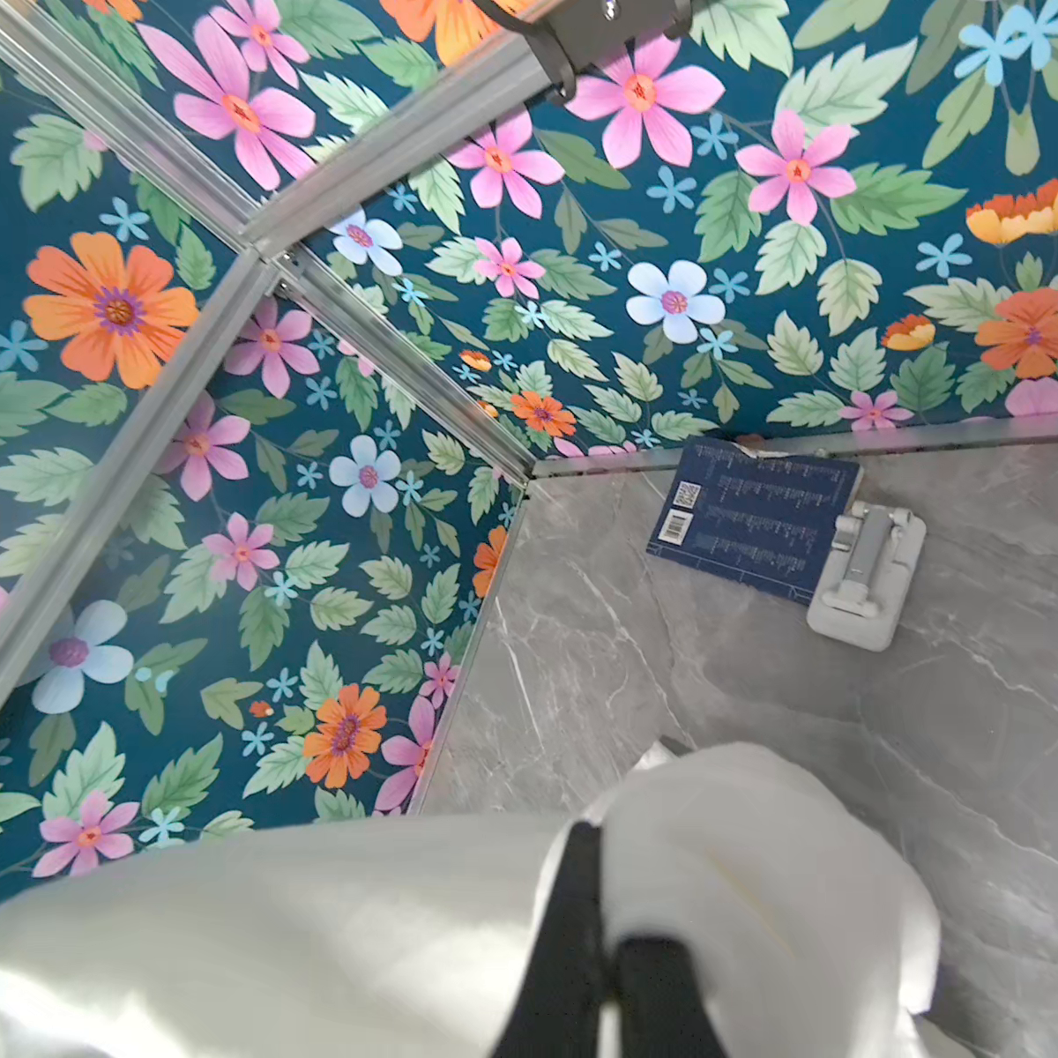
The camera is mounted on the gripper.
Question: Give an estimate of the overall length of the white stand. No need to be exact.
Answer: 107 mm

Question: Checking: how far is the white stand from my camera right now? No need to be exact.
Answer: 478 mm

